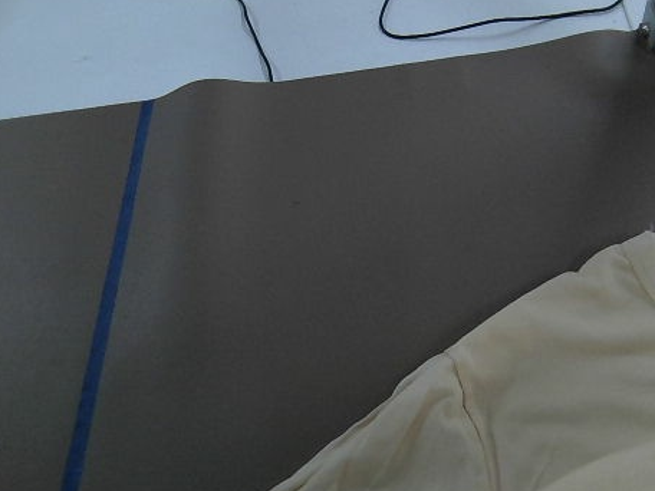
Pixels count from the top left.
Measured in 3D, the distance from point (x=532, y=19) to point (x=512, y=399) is 0.445 m.
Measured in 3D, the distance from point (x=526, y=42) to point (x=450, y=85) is 0.208 m.
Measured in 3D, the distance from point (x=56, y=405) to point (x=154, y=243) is 0.117 m.
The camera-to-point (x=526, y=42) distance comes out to 0.634 m.
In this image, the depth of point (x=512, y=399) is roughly 0.338 m.
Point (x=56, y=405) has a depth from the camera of 0.390 m.
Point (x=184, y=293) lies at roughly 0.417 m from the camera.
